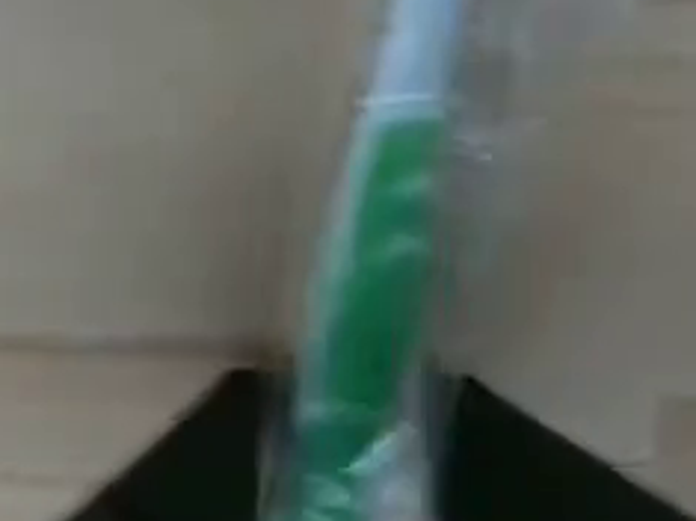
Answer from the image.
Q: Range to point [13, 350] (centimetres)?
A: Approx. 10.7 centimetres.
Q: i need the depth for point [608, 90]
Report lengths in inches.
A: Approx. 3.6 inches.
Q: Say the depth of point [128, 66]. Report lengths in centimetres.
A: Approx. 9.2 centimetres.
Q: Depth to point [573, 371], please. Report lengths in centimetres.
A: Approx. 10.7 centimetres.
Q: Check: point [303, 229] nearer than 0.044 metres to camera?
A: No.
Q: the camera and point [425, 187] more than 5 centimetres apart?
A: Yes.
